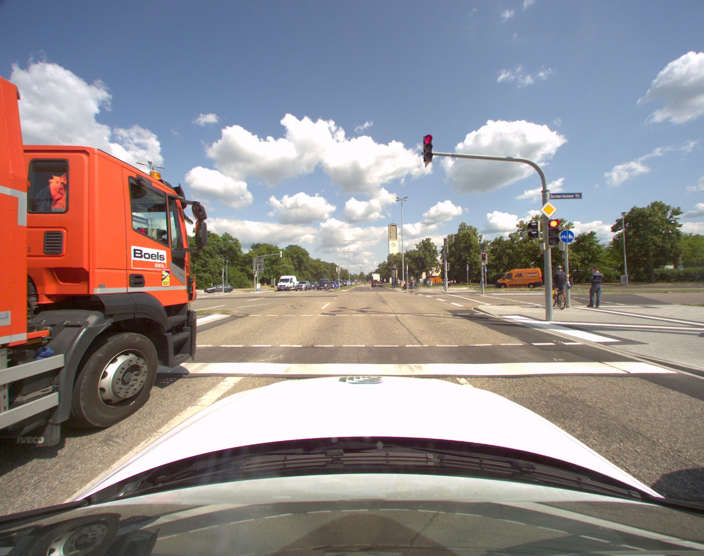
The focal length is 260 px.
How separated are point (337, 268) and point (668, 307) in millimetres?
29565

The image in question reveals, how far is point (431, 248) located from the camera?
53.1 meters

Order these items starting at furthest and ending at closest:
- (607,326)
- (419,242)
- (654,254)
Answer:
1. (419,242)
2. (654,254)
3. (607,326)

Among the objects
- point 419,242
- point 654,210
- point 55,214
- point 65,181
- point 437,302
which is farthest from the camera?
point 419,242

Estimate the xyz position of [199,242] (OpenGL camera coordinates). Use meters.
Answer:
(-2.38, 0.51, -3.98)

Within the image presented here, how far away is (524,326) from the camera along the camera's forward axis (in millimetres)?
7756

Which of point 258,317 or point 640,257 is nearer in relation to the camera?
point 258,317

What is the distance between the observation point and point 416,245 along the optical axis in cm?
5439

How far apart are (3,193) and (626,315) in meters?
13.9

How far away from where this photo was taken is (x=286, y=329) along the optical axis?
7.71 meters

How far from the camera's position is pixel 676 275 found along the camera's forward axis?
35970 mm

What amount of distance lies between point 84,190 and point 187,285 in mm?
1703

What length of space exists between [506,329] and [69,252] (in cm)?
859

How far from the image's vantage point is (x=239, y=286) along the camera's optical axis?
185ft

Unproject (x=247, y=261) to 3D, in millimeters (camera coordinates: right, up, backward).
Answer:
(-26402, 3442, -63393)

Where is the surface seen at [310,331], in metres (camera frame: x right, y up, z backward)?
(-1.30, -1.54, -7.41)

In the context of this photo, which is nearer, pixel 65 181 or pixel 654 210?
pixel 65 181

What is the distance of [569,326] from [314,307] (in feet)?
33.4

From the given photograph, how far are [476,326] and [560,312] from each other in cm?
470

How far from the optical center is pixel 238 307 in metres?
14.1

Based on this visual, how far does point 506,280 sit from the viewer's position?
32649 mm

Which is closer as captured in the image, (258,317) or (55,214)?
(55,214)

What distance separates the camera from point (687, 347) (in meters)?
5.17
